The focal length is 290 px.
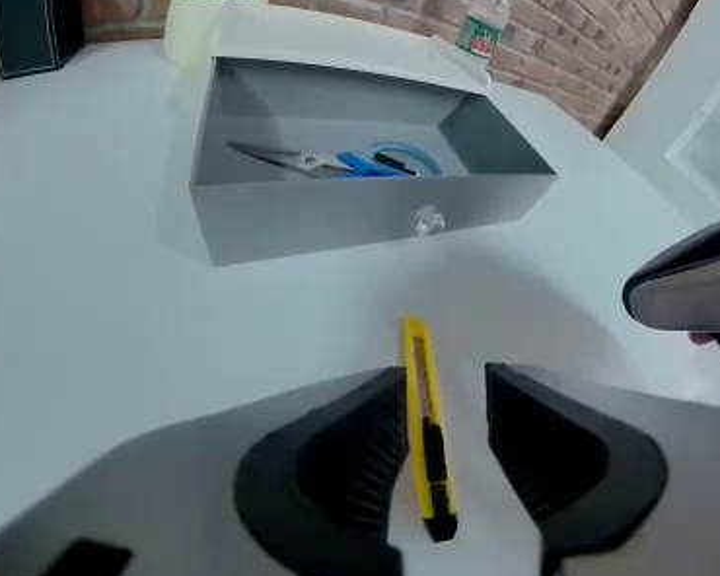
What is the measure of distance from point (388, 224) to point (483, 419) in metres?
0.117

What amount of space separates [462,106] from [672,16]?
1211 mm

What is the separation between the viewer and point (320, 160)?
0.649ft

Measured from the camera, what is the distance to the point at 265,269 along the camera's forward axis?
16.2 cm

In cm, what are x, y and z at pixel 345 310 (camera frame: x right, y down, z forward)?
(-0.8, 1.2, 15.9)

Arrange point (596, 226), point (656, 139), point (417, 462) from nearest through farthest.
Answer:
point (417, 462) → point (596, 226) → point (656, 139)

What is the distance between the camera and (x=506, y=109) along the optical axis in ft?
1.284

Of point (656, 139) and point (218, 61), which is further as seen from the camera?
point (656, 139)

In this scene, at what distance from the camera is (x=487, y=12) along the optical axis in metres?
0.282

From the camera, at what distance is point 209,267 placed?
157mm

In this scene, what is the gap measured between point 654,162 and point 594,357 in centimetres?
112.9

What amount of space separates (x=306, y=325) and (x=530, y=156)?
0.695 ft

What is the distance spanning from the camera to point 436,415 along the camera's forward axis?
13.1 cm

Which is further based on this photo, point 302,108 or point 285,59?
point 302,108

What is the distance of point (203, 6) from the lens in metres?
0.210

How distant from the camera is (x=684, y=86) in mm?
437

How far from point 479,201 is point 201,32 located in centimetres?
32.9

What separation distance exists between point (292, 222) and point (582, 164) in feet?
1.501

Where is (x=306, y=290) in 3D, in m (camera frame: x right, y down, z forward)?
(-0.028, 0.002, 0.161)

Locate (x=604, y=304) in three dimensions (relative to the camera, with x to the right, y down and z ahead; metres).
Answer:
(0.197, 0.024, 0.191)

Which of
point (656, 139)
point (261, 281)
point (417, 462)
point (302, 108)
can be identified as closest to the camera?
point (417, 462)

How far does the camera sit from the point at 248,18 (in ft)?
0.588
